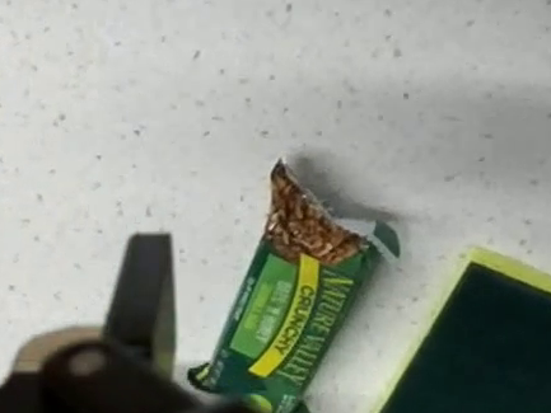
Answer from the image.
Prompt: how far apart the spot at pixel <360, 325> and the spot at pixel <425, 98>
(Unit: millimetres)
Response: 108

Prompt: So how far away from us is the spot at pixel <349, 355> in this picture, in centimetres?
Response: 40.1

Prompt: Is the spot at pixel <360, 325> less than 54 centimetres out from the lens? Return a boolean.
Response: True

